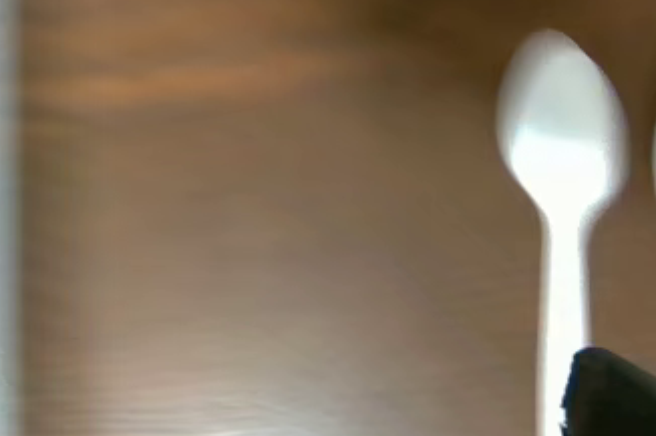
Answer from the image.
[request] Is the handle at (x=564, y=302) farther from the gripper's fingertips than 10 in, taking the shortest straight path? Answer yes or no.
[reply] No
[request] Does a forward move of 10 in take the gripper's fingertips past the spoon at (x=560, y=105)? Answer yes or no.
[reply] Yes
[request] With the wrist camera held in place, toward which side should the spoon at (x=560, y=105) be moved to centre it horizontally in the image?
[reply] Left
